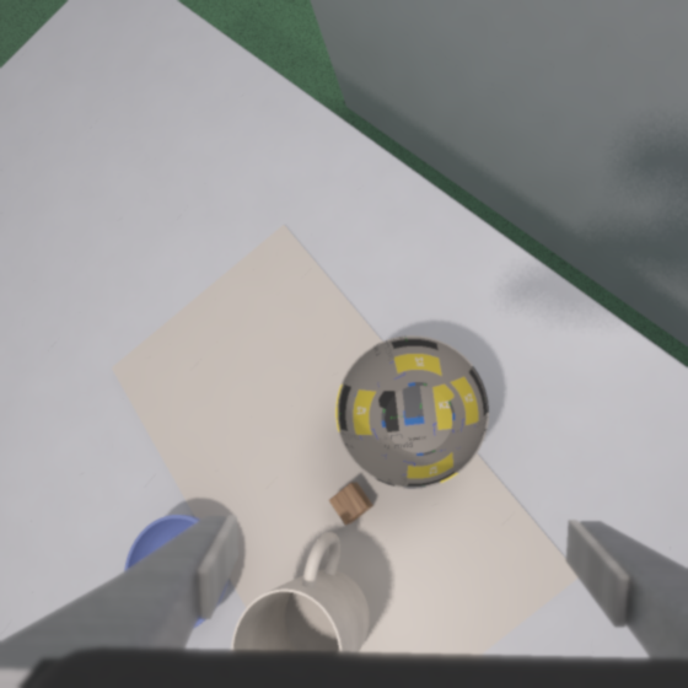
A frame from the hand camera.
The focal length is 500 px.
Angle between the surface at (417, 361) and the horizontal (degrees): 60
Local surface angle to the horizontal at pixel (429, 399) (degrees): 0
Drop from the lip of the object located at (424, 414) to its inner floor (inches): 2.6
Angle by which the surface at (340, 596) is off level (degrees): 89
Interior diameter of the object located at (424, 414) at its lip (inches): 5.0
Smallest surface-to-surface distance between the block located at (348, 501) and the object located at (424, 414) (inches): 1.2
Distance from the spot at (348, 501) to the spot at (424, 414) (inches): 4.3
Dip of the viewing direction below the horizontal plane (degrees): 69
